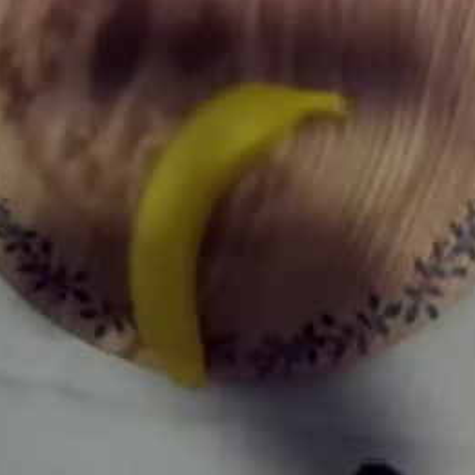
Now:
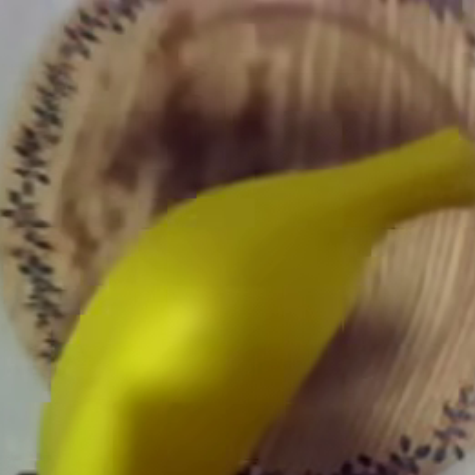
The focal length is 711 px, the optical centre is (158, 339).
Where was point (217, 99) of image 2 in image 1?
out of view
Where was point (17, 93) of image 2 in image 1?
out of view
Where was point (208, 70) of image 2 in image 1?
out of view
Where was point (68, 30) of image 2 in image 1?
out of view
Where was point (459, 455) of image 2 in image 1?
[433, 315]
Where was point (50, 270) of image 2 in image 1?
out of view
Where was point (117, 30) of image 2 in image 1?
out of view
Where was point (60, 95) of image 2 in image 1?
out of view
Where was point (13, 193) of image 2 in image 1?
out of view
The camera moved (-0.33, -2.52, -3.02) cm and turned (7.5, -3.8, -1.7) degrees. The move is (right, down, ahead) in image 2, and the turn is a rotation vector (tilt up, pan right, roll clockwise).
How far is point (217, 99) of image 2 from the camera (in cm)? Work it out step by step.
Match in image 1: out of view, so can't triangulate
Depth by eye ~ 34.9 cm
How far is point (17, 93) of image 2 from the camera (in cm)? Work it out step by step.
Match in image 1: out of view, so can't triangulate
Depth by eye ~ 37.0 cm
